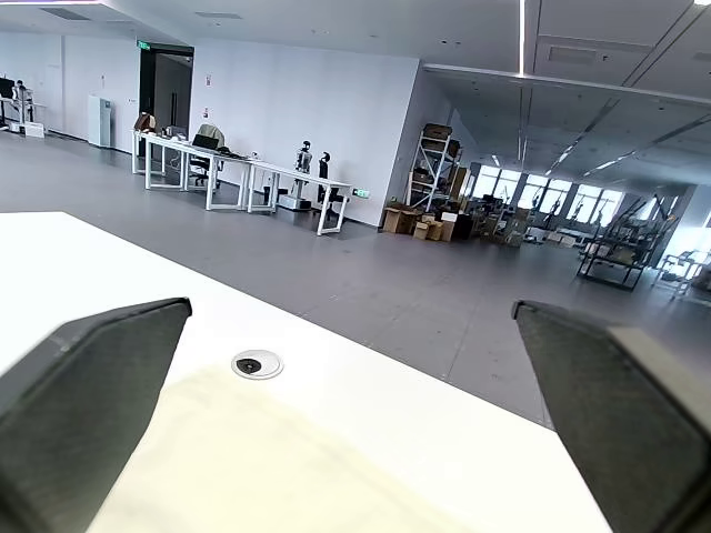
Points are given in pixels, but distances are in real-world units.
Distance, the spot at (467, 474) to the spot at (271, 408)? No need to be exact.
Answer: 20 centimeters
What's the as-the-crow-flies distance from the spot at (183, 478) to the spot at (60, 382)? No need to be exact.
Answer: 26 centimeters
What's the range from the camera to the spot at (219, 506)? No need to be exact.
Answer: 24 centimeters
For the log: distance between the spot at (294, 509) and the spot at (240, 396)? No need to be exact.
Answer: 13 centimeters
Identify whichever of the spot at (183, 478) and the spot at (467, 474) lies farther from the camera.
Answer: The spot at (467, 474)
quick q: the spot at (294, 509) under 46 centimeters from the cam?
Answer: Yes
